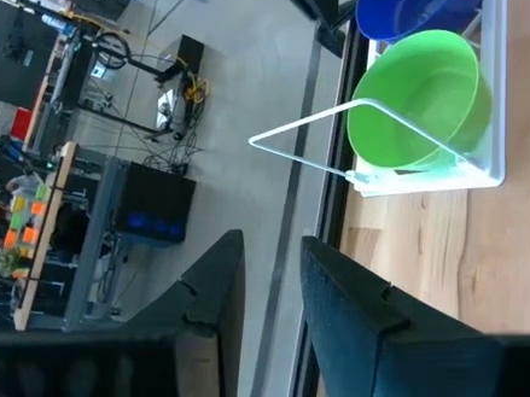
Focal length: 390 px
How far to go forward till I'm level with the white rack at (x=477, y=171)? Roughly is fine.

7 inches

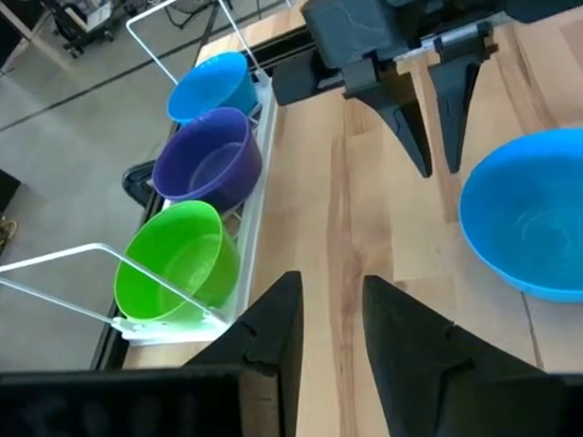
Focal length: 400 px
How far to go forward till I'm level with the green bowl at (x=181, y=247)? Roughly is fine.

11 inches

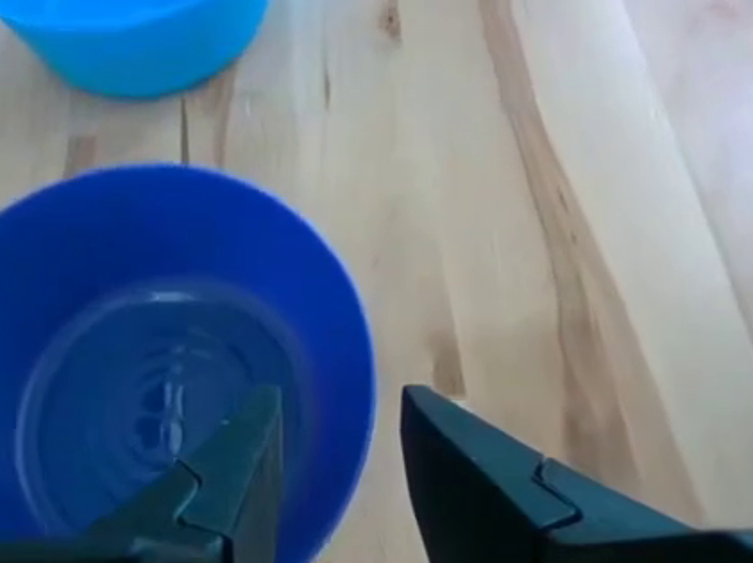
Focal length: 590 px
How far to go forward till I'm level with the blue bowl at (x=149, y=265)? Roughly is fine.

3 inches

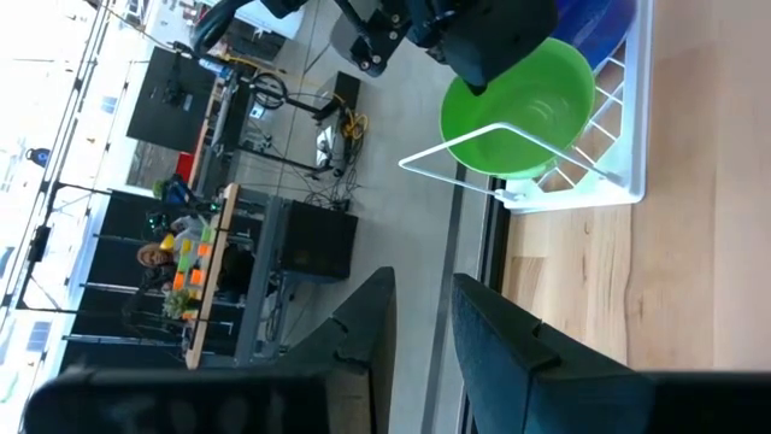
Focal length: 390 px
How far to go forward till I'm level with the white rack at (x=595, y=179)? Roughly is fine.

9 inches

